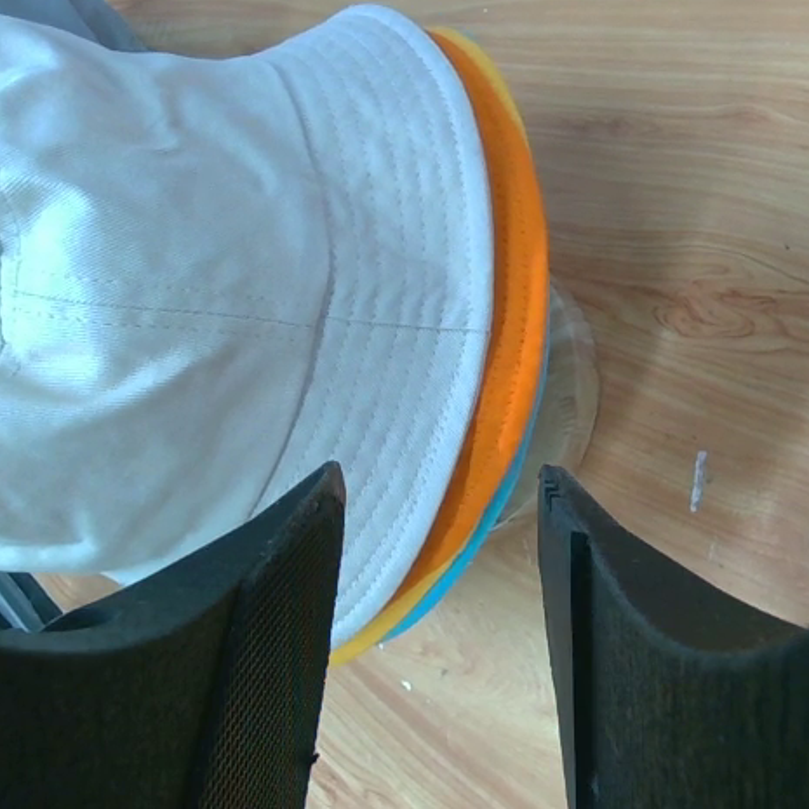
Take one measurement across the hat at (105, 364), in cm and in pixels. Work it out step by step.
Real span ≈ 14.5 cm
Edge pixels: (62, 570), (172, 56)
Span in pixels = sqrt((172 - 62)^2 + (570 - 56)^2) = 526 px
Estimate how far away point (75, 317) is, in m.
0.172
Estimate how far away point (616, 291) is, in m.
0.356
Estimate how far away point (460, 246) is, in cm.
21.4
